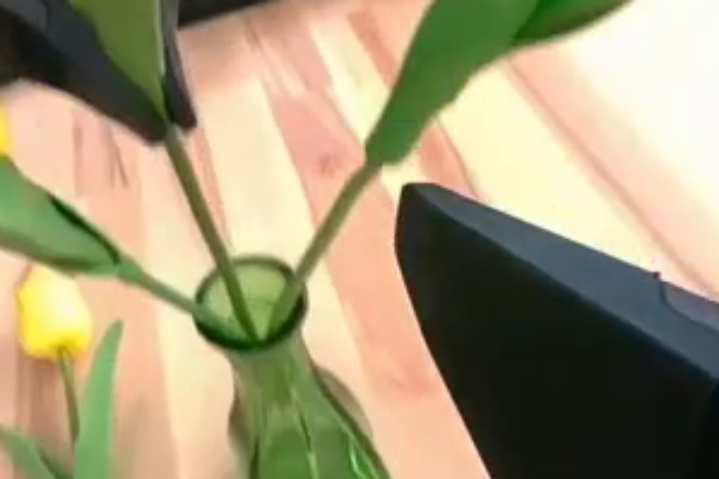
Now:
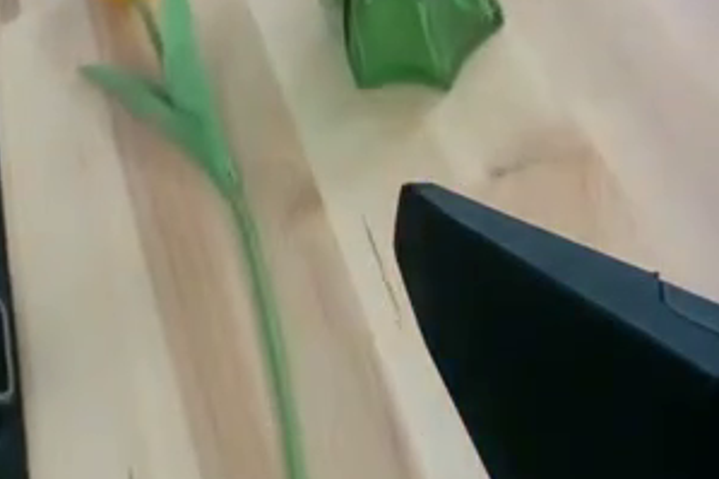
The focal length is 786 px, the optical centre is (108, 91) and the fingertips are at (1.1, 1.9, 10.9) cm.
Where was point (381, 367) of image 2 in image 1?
out of view
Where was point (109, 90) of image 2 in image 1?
[17, 459]
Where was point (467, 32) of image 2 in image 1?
out of view
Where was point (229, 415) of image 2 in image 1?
out of view
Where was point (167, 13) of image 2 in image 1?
[89, 398]
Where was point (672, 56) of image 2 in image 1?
out of view
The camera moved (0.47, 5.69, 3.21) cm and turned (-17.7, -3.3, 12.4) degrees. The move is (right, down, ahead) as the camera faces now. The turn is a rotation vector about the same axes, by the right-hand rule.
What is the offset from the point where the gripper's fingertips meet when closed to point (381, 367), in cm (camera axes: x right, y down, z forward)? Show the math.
Same point in image 1: out of view, so can't triangulate
Estimated depth ≈ 25.6 cm
Right of the camera ≈ 9.0 cm
Down from the camera ≈ 9.1 cm
Offset = (right, down, depth) − fingertips = (9.0, 9.1, 25.6) − (1.1, 1.9, 10.9) = (7.9, 7.2, 14.7) cm
If I closed now, would that point be between the fingertips? no
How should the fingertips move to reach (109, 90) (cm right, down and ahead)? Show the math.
Same point in image 1: (17, 459)
Lens distortion: small
Without the rotation = (17, 459) rotated by (17.7, 3.3, -12.4) degrees = (117, 199)
Parallax in y = 199 − 90 = 109 px
Pixels from centre = 199 − 91 = 108 px
Depth = (focal length × move down − pixels from centre × move ahead) / parallax = (786 × 5.69 − 108 × 3.21) / 109 = (4472.34 − 346.68) / 109 = 4125.66 / 109 = 37.9 cm
Right of the camera = (x − centre x) × depth / focal length = (109 − 108) × 37.9 / 786 = 0.0 cm
Down from the camera = (y − centre y) × depth / focal length = (90 − 91) × 37.9 / 786 = 0.0 cm
Offset = (right, down, depth) − fingertips = (0.0, 0.0, 37.9) − (1.1, 1.9, 10.9) = (-1.1, -1.9, 27.0) cm
If I closed now, would that point be between the fingertips? no
